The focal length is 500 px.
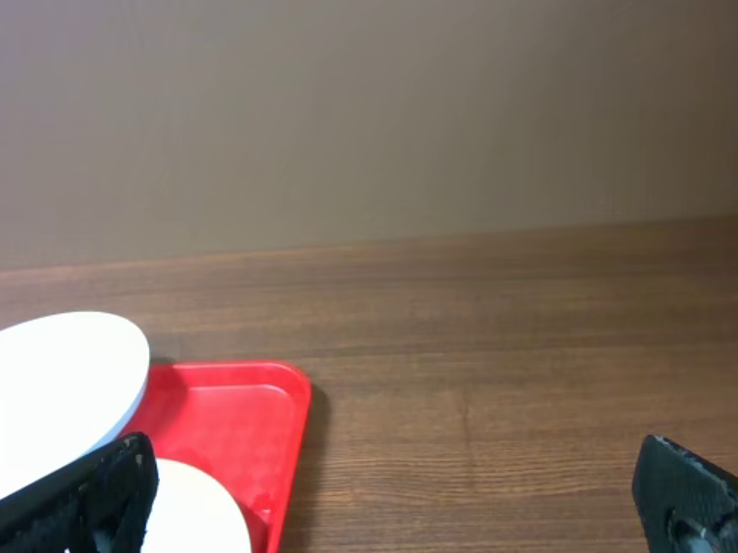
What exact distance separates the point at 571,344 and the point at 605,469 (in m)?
0.127

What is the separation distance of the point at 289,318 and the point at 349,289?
7.3 centimetres

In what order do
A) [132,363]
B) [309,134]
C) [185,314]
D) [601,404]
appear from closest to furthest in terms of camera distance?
1. [601,404]
2. [132,363]
3. [185,314]
4. [309,134]

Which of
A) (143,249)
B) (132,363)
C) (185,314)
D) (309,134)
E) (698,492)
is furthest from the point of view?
(143,249)

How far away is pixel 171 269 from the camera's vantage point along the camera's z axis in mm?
608

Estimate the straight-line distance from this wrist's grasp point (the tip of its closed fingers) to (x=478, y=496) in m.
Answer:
0.228

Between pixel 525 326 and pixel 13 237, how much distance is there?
614 millimetres

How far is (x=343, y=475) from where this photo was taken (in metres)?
0.318

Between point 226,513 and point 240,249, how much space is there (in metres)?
0.405

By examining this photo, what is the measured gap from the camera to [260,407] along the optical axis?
37.8 cm

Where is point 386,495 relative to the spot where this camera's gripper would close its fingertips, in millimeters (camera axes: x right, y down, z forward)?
(6, 98, 206)

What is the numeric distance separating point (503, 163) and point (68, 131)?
0.490 m

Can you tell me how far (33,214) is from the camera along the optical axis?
61.6cm

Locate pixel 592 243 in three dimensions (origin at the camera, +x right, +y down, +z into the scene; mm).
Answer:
(260, -38, 565)

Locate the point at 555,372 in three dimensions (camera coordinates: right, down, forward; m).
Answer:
(0.145, 0.075, 0.380)

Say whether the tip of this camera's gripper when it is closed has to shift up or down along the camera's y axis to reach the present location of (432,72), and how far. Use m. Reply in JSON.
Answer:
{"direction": "up", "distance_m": 0.252}

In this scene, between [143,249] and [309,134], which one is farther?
[143,249]

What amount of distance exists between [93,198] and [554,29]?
55.3cm

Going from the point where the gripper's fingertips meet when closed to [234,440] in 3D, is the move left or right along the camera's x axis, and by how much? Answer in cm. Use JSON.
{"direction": "left", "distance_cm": 9.8}

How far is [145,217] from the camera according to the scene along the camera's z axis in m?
0.615

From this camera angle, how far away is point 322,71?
529 mm

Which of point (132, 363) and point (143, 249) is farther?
point (143, 249)

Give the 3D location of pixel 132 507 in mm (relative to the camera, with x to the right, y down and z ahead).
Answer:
(-41, 41, 89)

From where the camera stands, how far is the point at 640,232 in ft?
1.894

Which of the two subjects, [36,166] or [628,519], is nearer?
[628,519]

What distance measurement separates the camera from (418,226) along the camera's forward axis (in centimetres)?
61.5

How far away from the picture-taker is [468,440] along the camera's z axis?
0.332 meters
